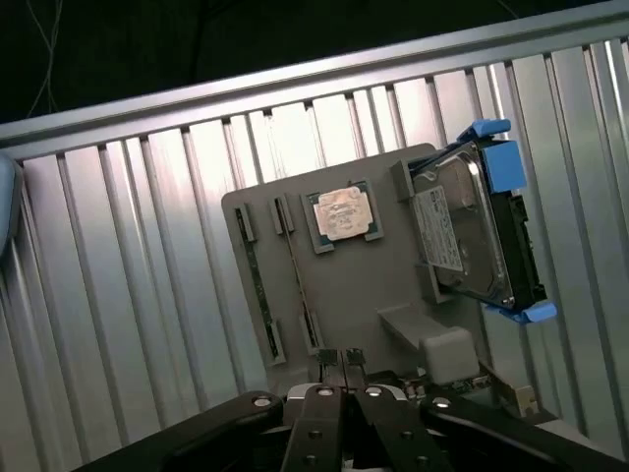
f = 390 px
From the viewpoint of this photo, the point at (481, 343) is 37.3 centimeters away.
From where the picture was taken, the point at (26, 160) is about 36.2 centimeters away.
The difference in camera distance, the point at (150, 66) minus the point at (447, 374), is 91.1 centimeters.
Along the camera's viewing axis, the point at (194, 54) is 113.6 centimeters out.
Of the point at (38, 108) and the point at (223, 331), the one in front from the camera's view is the point at (223, 331).
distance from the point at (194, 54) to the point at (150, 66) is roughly 13.3 centimeters
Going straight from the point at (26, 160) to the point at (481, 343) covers 46.9 centimeters.
